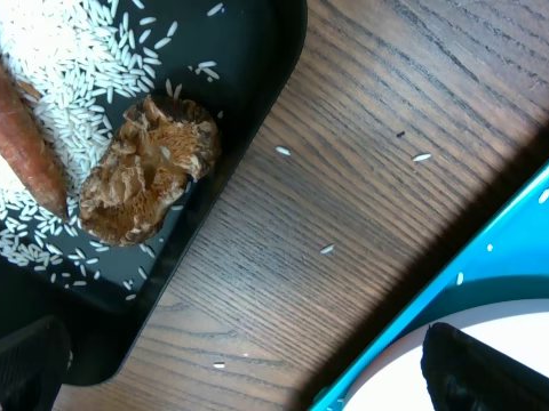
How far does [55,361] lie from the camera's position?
0.086m

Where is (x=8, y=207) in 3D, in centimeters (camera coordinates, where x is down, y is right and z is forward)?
(0.1, -12.6, 16.6)

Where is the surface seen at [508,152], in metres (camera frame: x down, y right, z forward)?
(-0.021, 0.092, 0.153)

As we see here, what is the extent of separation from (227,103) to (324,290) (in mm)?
98

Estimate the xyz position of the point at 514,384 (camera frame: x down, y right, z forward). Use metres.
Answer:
(0.032, 0.042, 0.069)

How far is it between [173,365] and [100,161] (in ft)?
0.414

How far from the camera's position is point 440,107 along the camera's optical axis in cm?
14.7

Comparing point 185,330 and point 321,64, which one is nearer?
point 321,64

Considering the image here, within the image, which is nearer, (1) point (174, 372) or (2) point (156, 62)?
(2) point (156, 62)

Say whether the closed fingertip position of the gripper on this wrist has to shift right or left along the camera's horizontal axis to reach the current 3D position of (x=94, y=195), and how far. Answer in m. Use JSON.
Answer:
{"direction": "left", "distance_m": 0.063}

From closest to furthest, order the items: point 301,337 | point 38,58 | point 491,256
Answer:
point 38,58 → point 491,256 → point 301,337

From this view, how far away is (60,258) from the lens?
17.7 centimetres

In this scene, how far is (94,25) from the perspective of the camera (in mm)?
135

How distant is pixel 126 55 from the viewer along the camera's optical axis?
139 millimetres

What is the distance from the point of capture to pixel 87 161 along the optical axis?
15.5 cm

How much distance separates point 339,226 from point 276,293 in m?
0.047

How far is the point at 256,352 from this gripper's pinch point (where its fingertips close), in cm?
11.3

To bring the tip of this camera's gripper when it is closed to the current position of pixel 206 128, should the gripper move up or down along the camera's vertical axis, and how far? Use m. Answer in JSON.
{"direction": "up", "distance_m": 0.062}

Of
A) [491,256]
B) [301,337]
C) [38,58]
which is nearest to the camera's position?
[38,58]

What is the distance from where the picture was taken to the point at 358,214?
16.5 cm

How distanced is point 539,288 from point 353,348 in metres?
0.088

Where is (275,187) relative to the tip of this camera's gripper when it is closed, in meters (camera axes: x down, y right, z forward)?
(-0.042, 0.008, 0.067)

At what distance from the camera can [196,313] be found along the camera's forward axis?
0.190m

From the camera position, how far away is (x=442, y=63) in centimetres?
14.1

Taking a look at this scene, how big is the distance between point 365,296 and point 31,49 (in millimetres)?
179

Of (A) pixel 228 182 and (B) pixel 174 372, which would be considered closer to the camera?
(A) pixel 228 182

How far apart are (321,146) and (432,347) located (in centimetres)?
8.6
